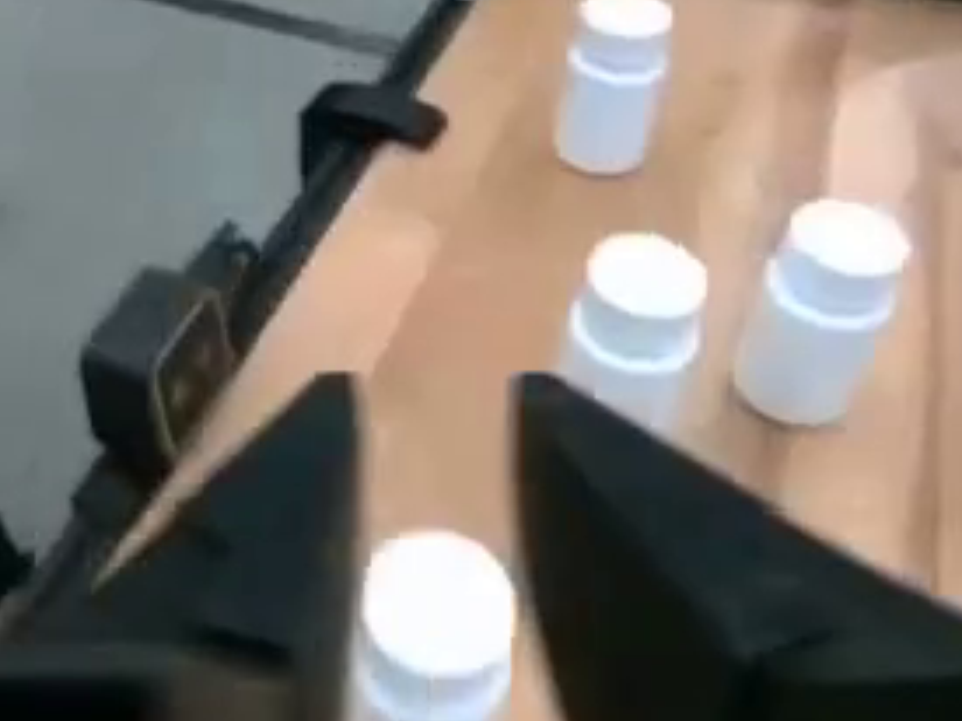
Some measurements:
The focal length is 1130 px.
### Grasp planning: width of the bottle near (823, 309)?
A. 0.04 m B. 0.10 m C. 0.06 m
A.

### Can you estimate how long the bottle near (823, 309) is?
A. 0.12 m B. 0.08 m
B.

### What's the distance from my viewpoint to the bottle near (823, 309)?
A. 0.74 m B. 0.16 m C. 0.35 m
C.

